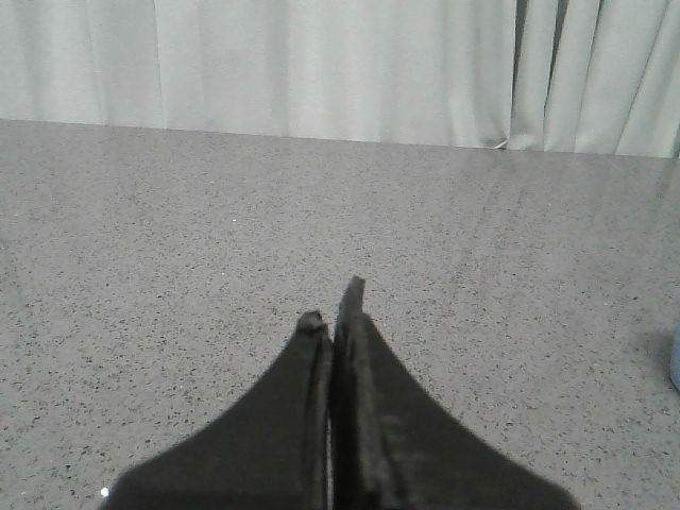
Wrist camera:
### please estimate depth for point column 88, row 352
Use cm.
The depth of point column 88, row 352 is 37.4 centimetres.

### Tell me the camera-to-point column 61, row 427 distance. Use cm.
From where the picture was taken, point column 61, row 427 is about 31.7 centimetres away.

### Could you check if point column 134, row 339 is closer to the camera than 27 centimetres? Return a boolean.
false

